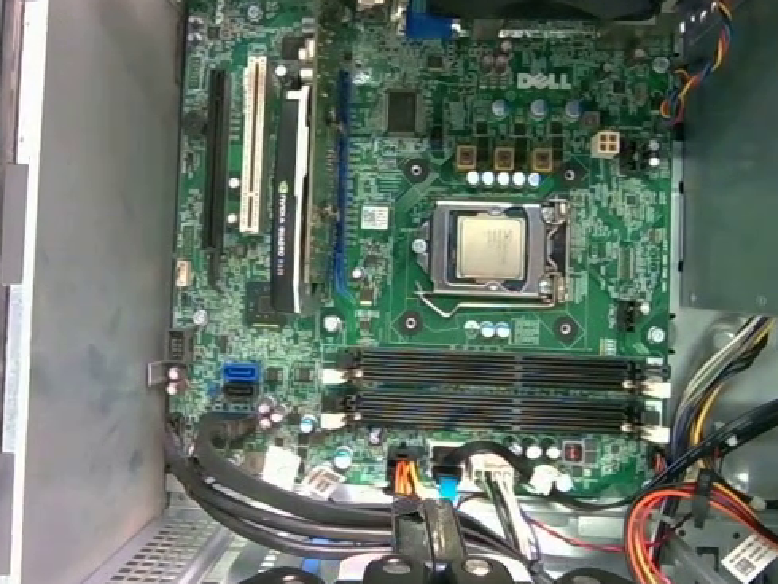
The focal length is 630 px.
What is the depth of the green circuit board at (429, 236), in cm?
31.2
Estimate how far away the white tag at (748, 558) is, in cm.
25.5
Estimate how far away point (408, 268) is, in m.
0.311
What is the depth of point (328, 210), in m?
0.277
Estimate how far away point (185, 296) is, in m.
0.316
